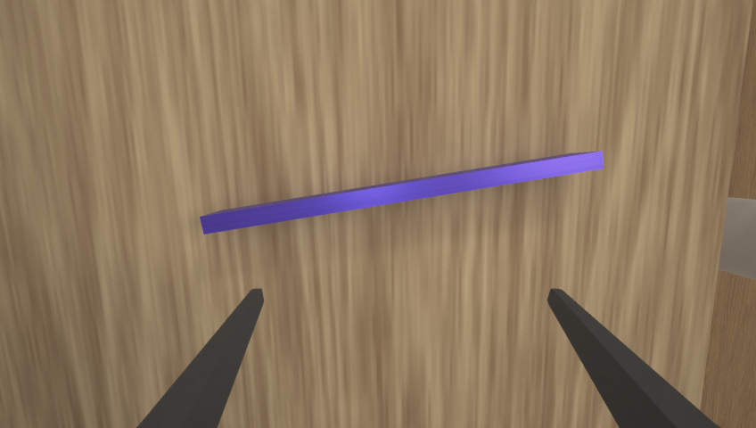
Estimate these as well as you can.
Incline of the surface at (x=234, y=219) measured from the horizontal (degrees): 0°
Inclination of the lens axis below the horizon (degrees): 81°
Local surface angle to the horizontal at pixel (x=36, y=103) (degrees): 0°
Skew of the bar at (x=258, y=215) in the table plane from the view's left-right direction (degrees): 9°
